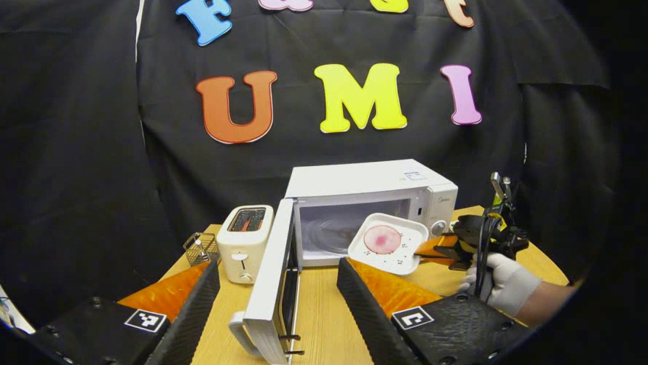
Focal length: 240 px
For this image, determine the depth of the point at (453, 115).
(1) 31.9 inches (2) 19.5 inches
(1) 31.9 inches
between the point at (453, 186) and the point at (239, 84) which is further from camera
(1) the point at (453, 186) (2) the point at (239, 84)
(2) the point at (239, 84)
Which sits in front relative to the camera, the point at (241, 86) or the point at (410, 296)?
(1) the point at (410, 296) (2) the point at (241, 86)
(1) the point at (410, 296)
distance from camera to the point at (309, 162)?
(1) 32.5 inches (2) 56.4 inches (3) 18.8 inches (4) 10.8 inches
(1) 32.5 inches
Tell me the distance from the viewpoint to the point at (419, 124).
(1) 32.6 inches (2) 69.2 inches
(1) 32.6 inches
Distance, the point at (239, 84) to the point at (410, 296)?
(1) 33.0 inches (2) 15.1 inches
(1) 33.0 inches
